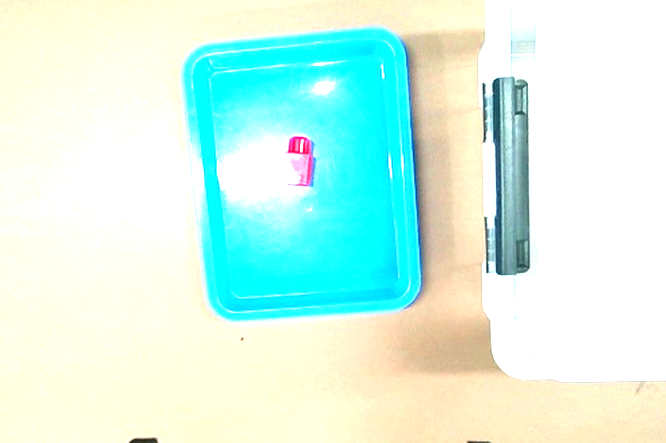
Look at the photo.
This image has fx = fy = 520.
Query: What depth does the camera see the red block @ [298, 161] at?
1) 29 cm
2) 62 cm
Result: 2) 62 cm
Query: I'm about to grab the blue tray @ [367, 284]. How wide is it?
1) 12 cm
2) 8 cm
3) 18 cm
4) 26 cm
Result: 4) 26 cm
